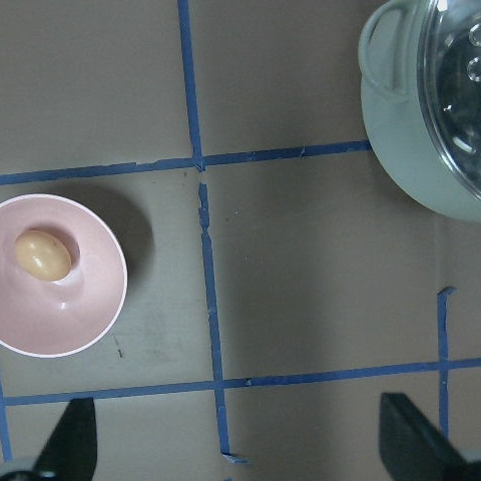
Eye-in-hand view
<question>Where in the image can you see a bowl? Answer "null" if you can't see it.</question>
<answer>x=75, y=320</answer>
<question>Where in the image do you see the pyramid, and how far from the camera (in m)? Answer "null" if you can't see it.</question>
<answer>null</answer>
